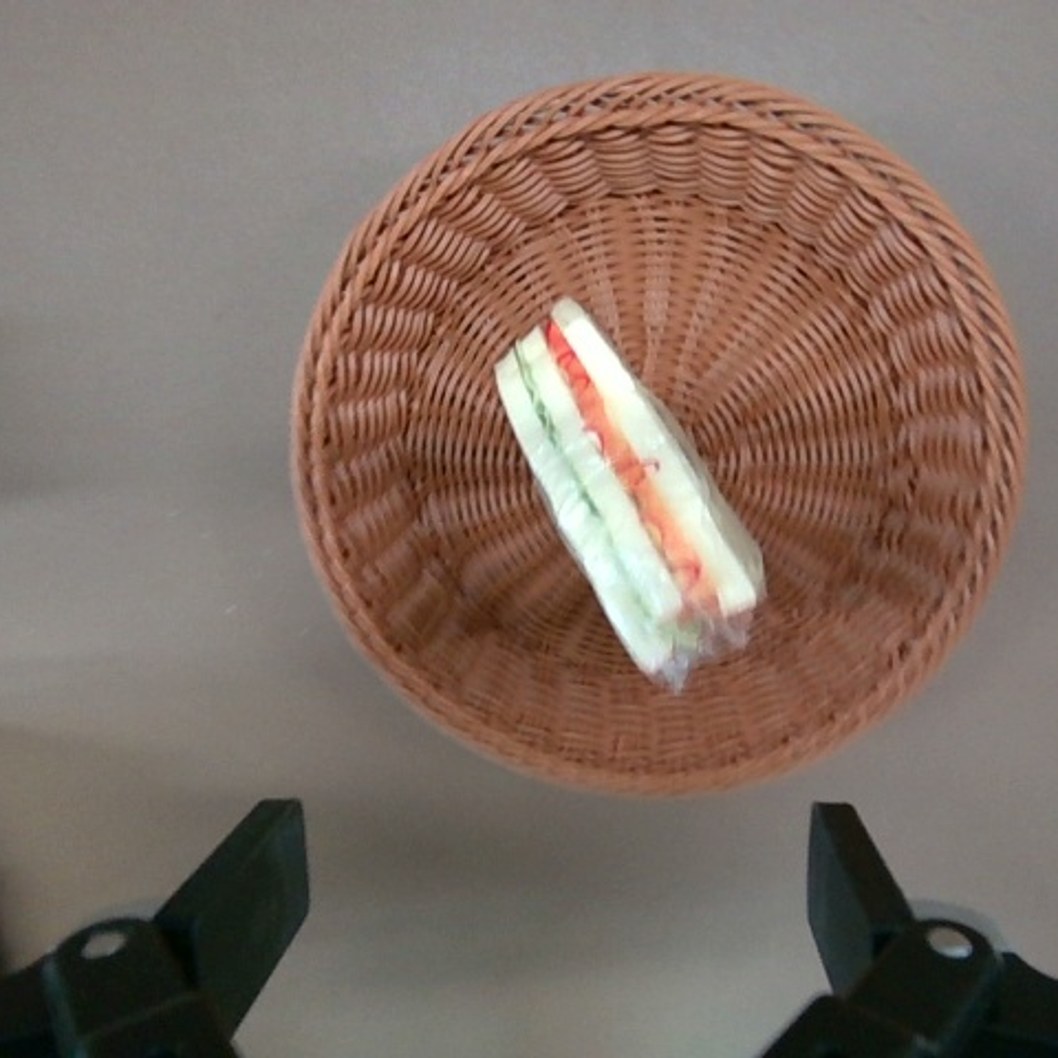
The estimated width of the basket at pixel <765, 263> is 28.6 cm.
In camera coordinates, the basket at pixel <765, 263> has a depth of 35.9 cm.
